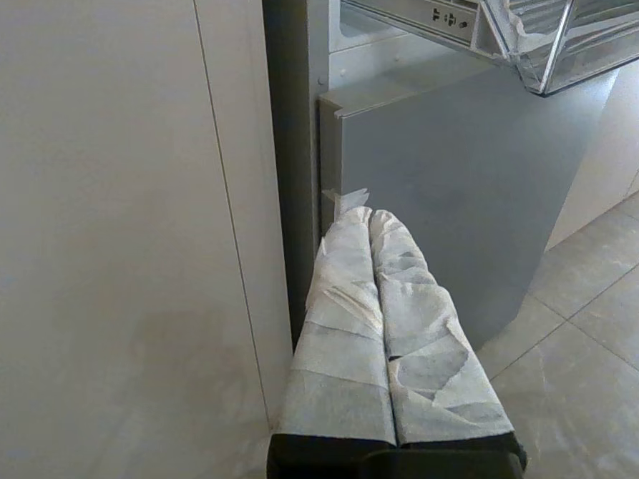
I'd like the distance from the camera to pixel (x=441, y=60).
679 mm

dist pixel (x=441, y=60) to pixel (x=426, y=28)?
201 mm

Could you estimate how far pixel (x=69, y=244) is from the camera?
513 mm

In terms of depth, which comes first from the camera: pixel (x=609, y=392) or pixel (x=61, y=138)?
pixel (x=61, y=138)

